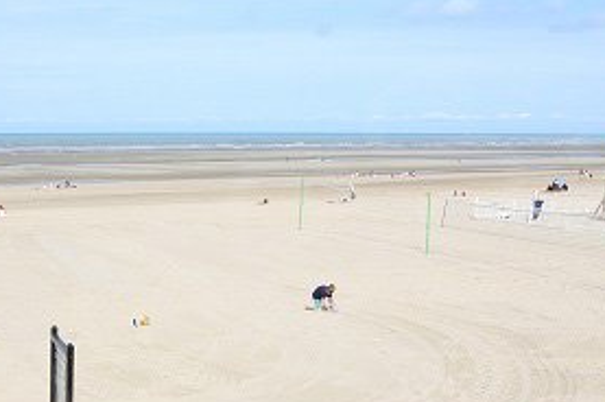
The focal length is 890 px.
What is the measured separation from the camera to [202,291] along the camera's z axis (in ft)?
70.3

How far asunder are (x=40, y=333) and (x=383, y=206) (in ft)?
92.7

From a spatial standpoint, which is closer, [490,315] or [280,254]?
[490,315]

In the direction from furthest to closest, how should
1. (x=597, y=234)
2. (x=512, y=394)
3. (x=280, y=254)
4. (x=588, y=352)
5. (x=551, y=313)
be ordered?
(x=597, y=234) → (x=280, y=254) → (x=551, y=313) → (x=588, y=352) → (x=512, y=394)

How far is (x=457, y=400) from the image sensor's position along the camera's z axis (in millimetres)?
13336

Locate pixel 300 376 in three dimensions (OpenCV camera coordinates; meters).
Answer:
(-0.04, 2.86, 14.44)

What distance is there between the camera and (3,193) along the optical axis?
5008 centimetres

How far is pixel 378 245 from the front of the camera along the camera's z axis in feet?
98.7

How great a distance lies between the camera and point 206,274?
23.8 m

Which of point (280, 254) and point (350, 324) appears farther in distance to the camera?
point (280, 254)

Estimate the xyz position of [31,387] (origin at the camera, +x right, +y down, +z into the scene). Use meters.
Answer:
(-4.19, 2.89, 13.46)

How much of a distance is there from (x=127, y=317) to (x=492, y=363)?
24.9 feet

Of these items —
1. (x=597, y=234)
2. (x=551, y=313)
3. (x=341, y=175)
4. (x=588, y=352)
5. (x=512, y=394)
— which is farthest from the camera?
(x=341, y=175)

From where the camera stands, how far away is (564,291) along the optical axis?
22188 mm

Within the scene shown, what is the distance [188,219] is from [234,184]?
24.6 metres

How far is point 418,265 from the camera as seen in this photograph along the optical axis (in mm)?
25946

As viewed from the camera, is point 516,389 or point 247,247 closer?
point 516,389

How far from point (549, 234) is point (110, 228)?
16.2 metres

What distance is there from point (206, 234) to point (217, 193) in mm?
22032

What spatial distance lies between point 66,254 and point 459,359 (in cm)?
1486

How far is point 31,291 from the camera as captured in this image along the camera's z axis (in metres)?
21.0

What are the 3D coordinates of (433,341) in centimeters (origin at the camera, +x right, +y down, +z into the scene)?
(245, 266, 1690)

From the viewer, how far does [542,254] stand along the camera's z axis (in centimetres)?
2822
